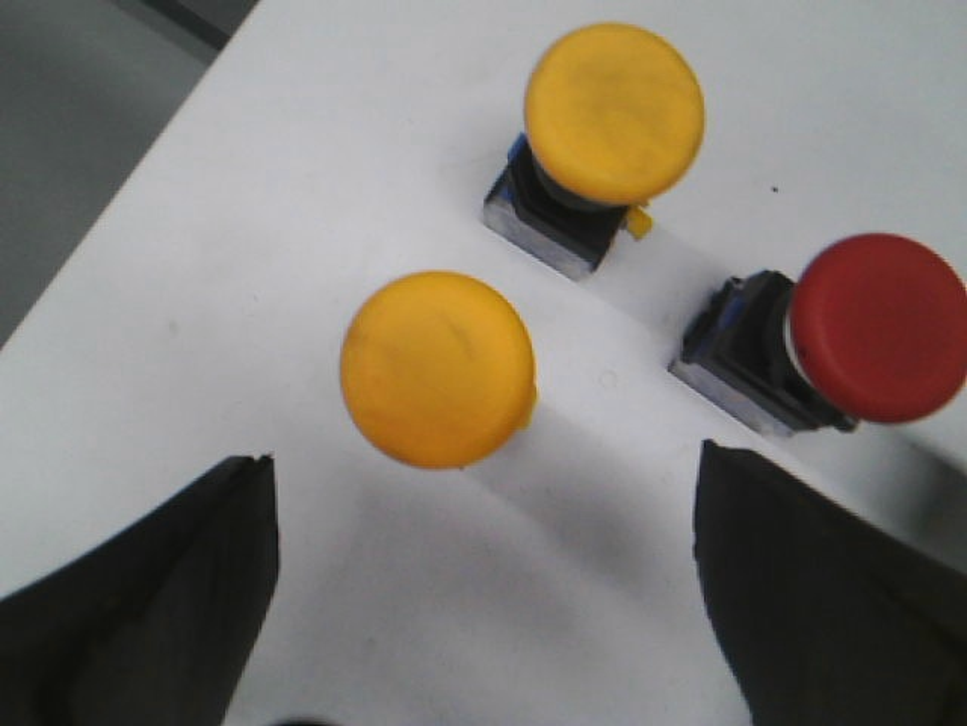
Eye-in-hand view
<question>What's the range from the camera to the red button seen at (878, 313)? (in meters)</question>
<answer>0.15 m</answer>
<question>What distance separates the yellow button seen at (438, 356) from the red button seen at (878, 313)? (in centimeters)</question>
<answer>9 cm</answer>
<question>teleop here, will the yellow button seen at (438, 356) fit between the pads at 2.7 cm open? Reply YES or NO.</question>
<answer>NO</answer>
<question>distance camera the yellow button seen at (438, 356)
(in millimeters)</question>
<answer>144 mm</answer>
